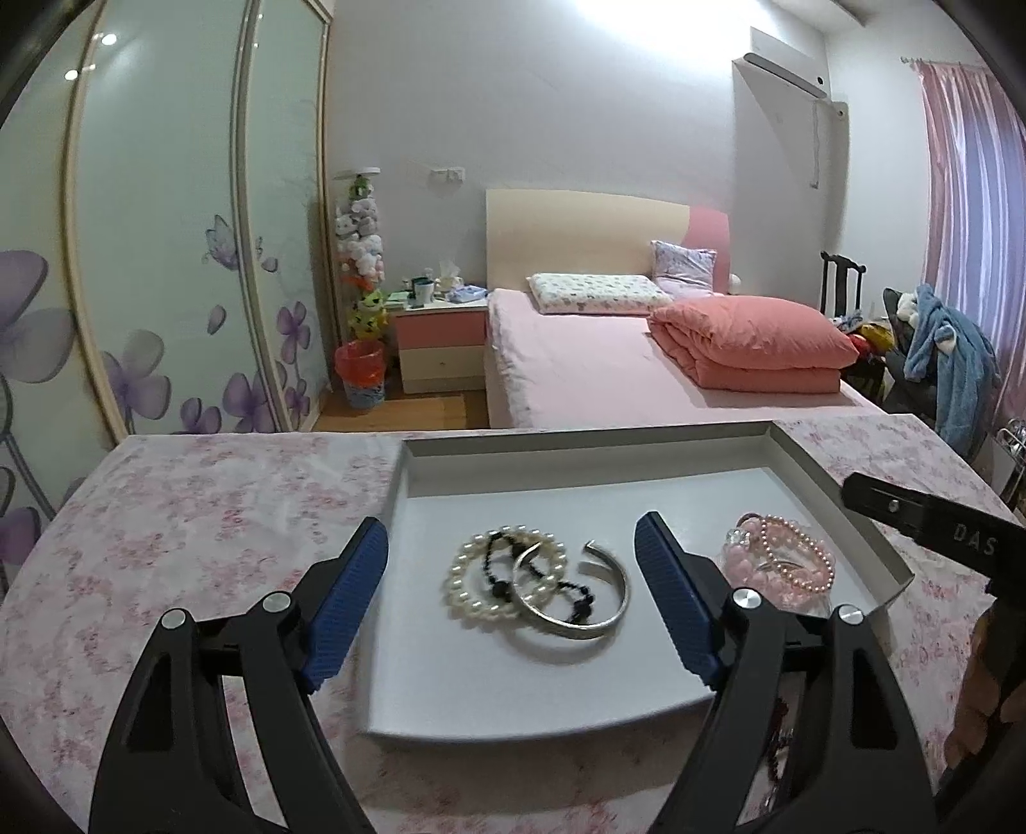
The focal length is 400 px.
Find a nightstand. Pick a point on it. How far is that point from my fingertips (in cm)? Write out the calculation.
Where the fingertips would meet: pixel (511, 520), depth ≈ 13.1 cm
Nightstand: pixel (440, 340), depth ≈ 189.8 cm
Ahead = object depth − fingertip depth = 189.8 − 13.1 = 176.7 cm
Right of the fingertips ≈ -35.0 cm
Down from the fingertips ≈ -40.9 cm
Total distance = √(ahead² + right² + down²) = √(176.7² + (-35.0)² + (-40.9)²) = 184.7 cm
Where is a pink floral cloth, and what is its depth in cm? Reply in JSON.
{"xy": [204, 525], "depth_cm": 23.2}
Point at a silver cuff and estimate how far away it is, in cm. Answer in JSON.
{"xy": [546, 623], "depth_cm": 18.2}
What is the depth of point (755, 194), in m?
1.937
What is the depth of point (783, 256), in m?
2.146
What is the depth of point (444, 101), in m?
1.591
